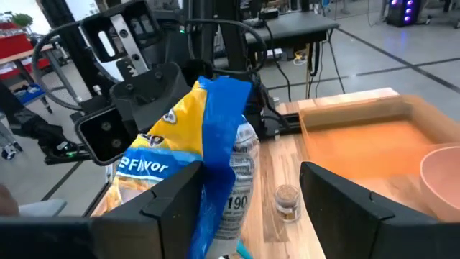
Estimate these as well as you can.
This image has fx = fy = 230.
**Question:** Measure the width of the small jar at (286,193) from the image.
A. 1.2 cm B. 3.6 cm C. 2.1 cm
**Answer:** B. 3.6 cm

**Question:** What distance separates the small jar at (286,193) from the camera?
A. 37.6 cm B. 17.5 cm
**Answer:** A. 37.6 cm

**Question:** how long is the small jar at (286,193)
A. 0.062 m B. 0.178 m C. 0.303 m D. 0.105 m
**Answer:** A. 0.062 m

